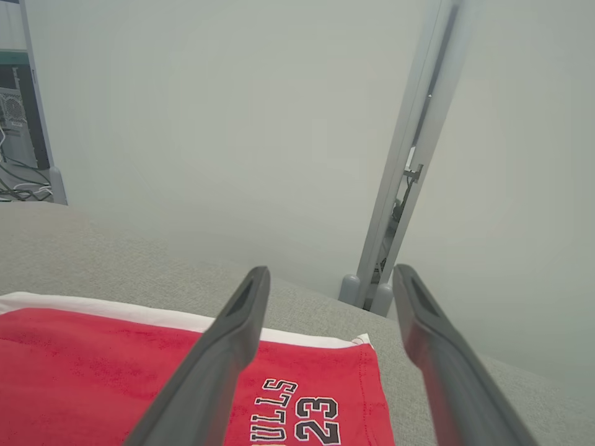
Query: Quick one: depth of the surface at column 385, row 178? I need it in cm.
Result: 58 cm.
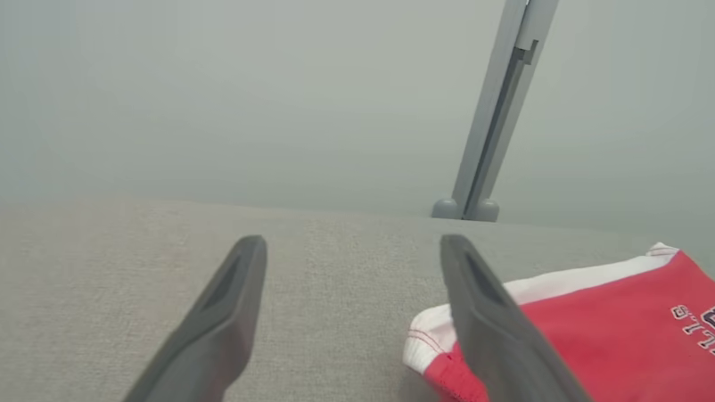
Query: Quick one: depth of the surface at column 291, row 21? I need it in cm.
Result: 61 cm.
